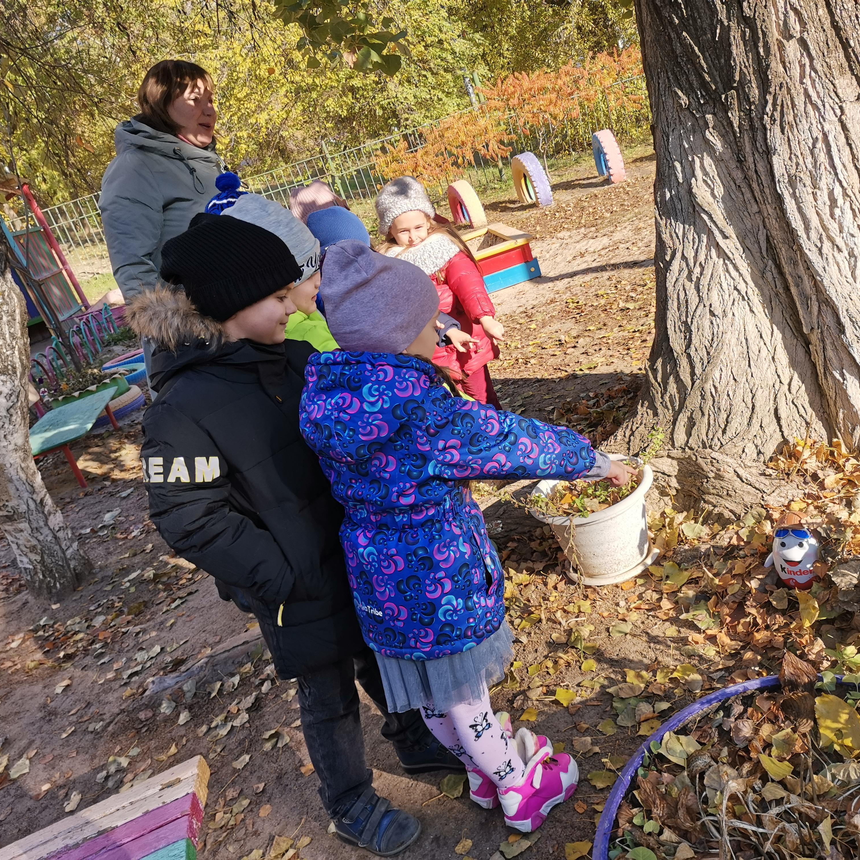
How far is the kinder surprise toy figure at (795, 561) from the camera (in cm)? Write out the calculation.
Edge pixels: (791, 525), (791, 588)
True size: about 21.6 cm
Size in the image = 588 - 525 = 63 px
Focal length: about 740 px
Depth = focal length * true size / size in the image = 740 * 21.6 / 63 = 253.7 cm
